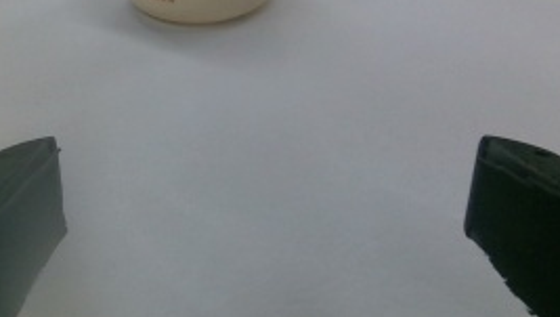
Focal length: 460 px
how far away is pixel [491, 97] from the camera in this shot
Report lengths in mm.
237 millimetres

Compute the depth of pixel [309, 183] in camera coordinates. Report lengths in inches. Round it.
7 inches

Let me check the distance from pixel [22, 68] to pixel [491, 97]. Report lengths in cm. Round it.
25 centimetres

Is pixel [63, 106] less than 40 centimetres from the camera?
yes

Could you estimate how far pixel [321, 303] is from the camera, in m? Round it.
0.15 metres

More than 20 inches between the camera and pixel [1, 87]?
no

